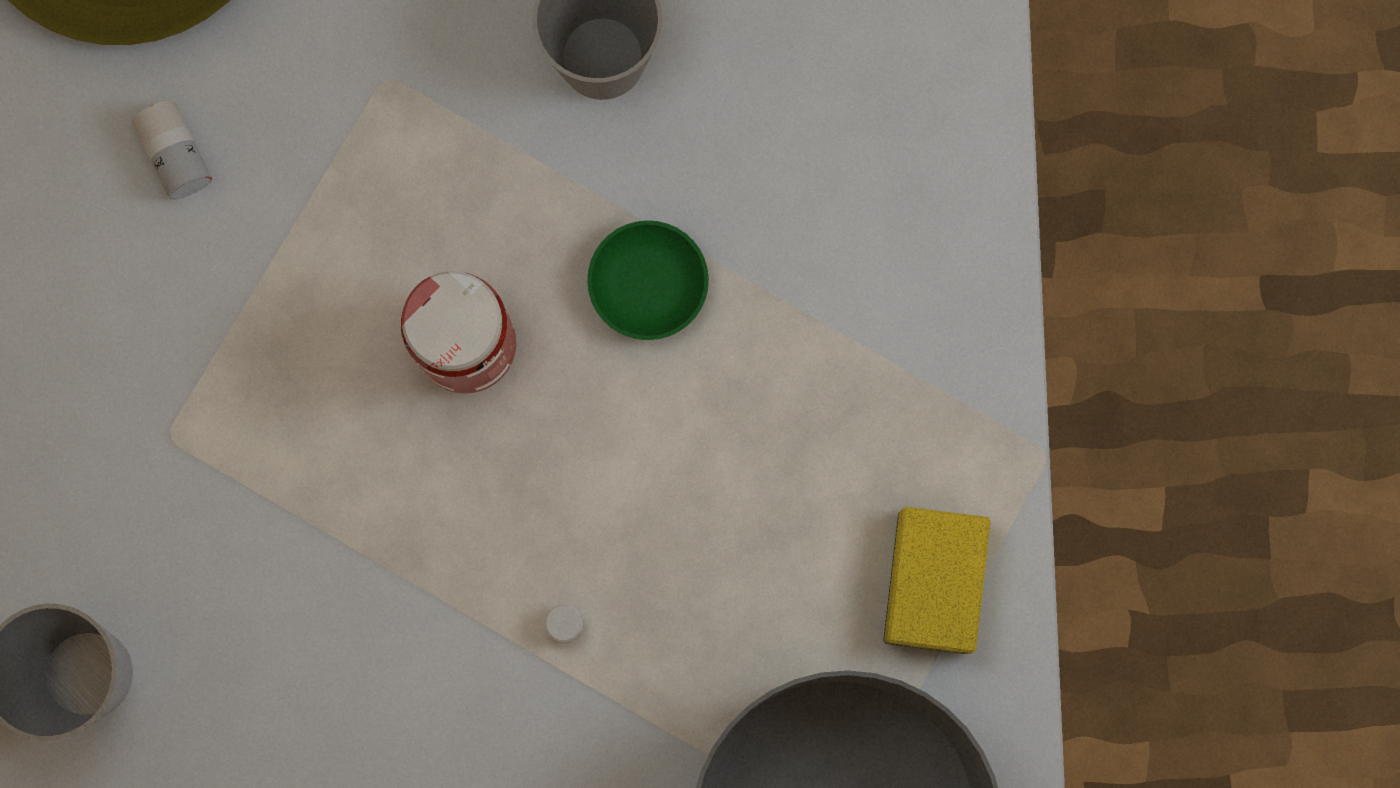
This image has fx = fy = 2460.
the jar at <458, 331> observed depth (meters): 1.6
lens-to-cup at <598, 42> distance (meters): 1.7
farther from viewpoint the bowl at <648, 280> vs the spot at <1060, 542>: spot at <1060, 542>
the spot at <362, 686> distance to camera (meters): 1.7
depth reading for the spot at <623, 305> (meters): 1.7
